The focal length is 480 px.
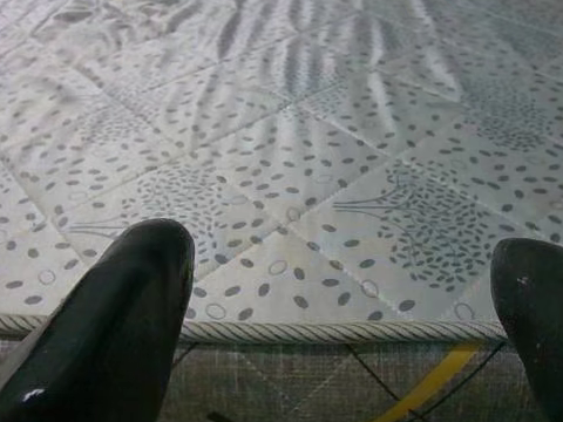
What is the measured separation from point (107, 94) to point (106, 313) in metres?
0.390

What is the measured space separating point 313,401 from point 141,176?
0.187 m

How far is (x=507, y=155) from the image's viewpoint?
330 millimetres

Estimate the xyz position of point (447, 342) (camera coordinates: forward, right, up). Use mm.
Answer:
(228, 81, -65)

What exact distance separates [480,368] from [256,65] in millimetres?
329

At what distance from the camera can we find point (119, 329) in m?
0.067

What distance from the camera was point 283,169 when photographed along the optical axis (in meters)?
0.329

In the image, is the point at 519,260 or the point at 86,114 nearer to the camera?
the point at 519,260

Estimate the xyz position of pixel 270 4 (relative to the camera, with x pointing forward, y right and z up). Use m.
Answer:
(0.566, -0.012, 0.241)

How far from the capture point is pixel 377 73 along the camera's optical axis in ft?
1.402

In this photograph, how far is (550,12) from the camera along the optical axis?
0.536 m

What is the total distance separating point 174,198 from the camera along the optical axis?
1.023 feet

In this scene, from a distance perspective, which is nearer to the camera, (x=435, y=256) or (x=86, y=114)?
(x=435, y=256)

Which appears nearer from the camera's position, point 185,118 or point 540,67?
point 185,118

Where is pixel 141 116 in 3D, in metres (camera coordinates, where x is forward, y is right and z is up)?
(0.389, -0.110, 0.074)

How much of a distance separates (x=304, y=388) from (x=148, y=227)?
17.1 cm

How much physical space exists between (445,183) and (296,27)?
11.04 inches

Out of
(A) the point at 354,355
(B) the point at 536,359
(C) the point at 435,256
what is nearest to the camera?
(B) the point at 536,359

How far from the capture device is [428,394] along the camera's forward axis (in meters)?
0.231

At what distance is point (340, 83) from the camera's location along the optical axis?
16.37 inches

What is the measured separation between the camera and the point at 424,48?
0.466m

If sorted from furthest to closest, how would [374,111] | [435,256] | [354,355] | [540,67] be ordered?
[540,67]
[374,111]
[435,256]
[354,355]

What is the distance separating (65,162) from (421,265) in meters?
0.253
